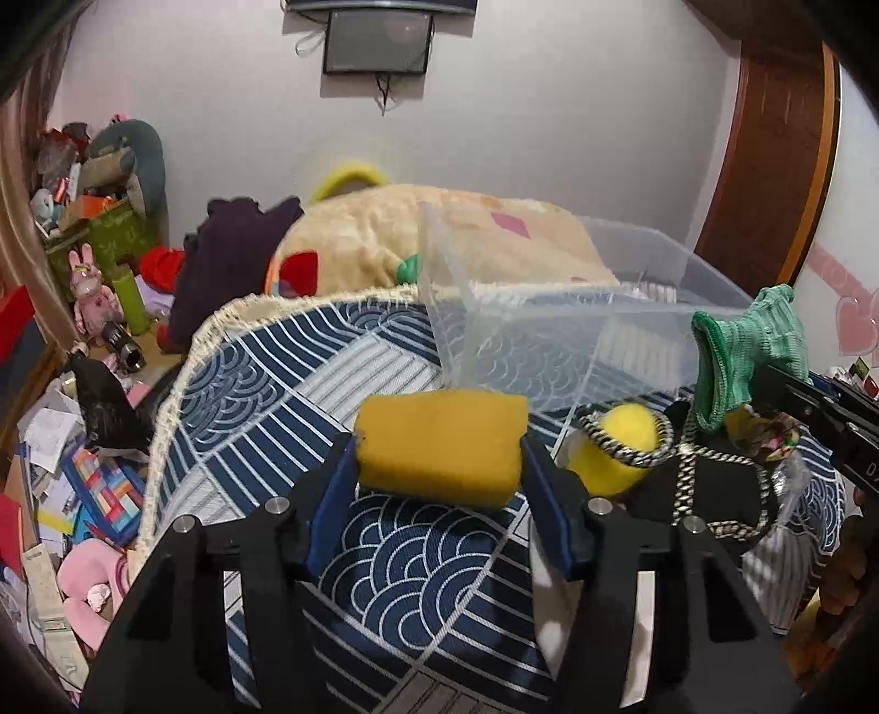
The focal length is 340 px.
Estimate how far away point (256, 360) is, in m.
0.208
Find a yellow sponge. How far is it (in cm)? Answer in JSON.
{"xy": [450, 445], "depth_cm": 10.9}
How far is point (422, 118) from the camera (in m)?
1.132
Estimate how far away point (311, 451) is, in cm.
16.3
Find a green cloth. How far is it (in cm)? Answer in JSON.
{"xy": [721, 368], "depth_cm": 11.9}
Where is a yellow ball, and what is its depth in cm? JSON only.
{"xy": [630, 425], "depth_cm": 12.9}
